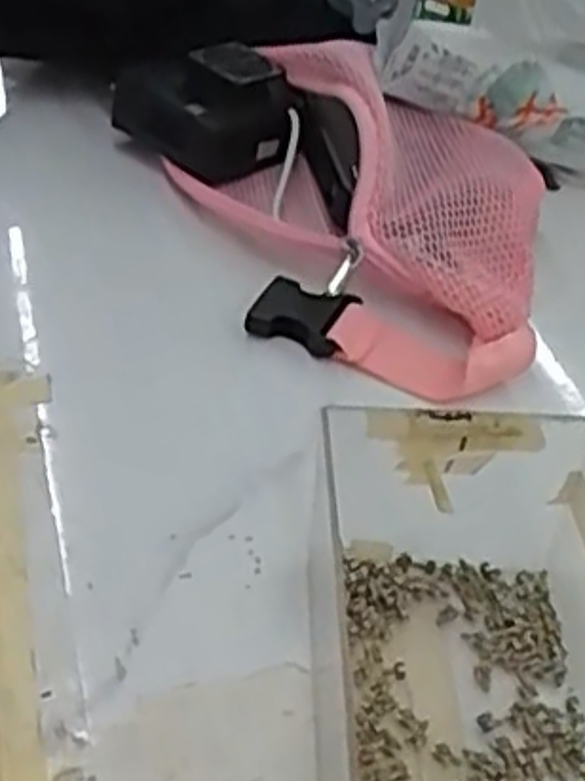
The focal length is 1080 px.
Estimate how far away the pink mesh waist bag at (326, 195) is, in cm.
52.1
